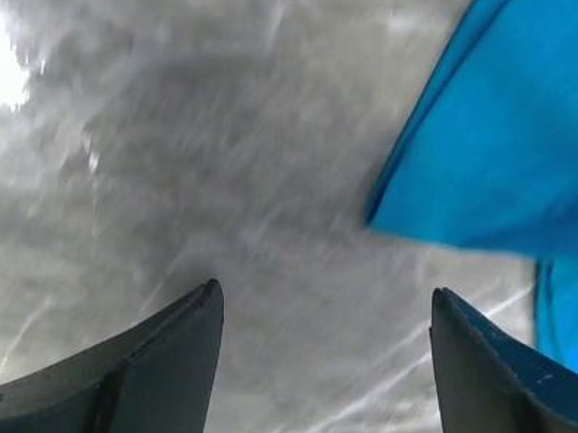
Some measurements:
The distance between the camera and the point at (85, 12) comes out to 11.9 centimeters.
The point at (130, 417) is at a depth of 9.1 centimeters.
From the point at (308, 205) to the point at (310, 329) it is 4.0 centimeters.
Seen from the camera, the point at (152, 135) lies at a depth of 13.2 centimeters.
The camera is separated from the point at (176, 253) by 14.7 centimeters.
